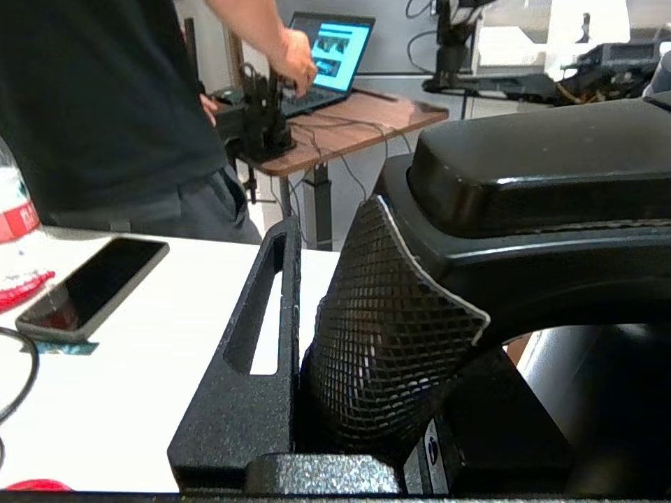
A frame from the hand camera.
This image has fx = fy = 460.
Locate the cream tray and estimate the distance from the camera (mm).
This image doesn't seem to have a cream tray in it.
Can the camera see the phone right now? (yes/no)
Yes
